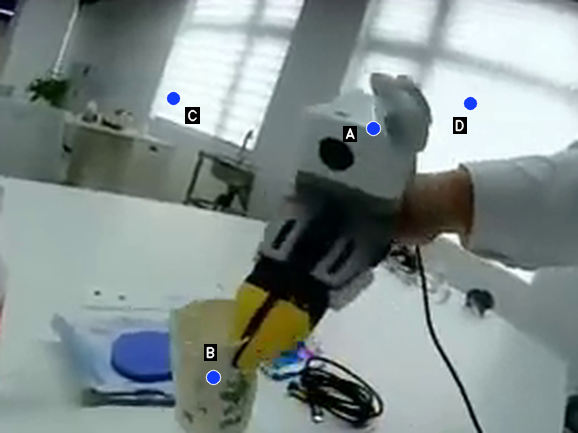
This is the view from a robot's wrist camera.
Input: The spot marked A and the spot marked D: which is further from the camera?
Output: The spot marked D.
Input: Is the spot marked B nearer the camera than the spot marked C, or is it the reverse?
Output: The spot marked B.
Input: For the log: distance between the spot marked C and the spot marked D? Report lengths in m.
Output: 3.08m.
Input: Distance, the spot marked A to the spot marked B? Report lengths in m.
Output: 0.17m.
